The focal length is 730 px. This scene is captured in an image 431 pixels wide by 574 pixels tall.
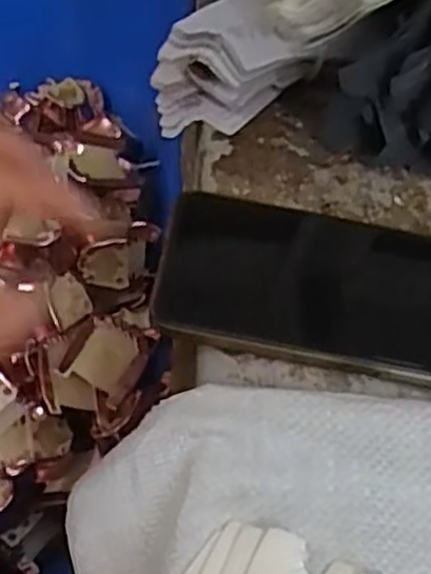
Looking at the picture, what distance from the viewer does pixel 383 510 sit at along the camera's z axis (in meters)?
0.273

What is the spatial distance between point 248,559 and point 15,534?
0.657ft

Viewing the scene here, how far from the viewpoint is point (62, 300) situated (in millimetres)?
404

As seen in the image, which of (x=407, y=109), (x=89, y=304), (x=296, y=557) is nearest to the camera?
(x=296, y=557)

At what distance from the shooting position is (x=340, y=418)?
28.8 centimetres

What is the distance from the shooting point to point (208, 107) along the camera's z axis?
0.401m

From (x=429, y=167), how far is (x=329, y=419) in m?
0.167

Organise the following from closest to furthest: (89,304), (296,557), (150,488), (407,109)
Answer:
(296,557), (150,488), (407,109), (89,304)

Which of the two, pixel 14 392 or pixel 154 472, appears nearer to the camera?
pixel 154 472

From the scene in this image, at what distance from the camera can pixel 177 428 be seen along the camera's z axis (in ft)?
0.928

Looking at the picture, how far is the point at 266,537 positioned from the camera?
255 millimetres

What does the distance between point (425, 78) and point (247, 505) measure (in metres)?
0.213

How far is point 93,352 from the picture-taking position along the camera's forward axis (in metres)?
0.376

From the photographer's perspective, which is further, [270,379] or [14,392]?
[14,392]

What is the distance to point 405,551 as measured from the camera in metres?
0.266

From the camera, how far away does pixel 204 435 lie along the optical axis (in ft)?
0.926

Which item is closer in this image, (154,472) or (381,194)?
(154,472)

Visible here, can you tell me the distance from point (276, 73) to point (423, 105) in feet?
0.263

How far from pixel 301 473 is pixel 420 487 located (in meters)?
0.047

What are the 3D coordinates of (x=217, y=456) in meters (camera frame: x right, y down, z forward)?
(0.001, 0.066, 0.278)

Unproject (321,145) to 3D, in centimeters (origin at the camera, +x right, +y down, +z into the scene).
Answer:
(5.4, -7.1, 39.2)

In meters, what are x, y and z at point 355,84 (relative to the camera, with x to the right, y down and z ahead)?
(0.064, -0.092, 0.356)

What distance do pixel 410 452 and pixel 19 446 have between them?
0.205 metres
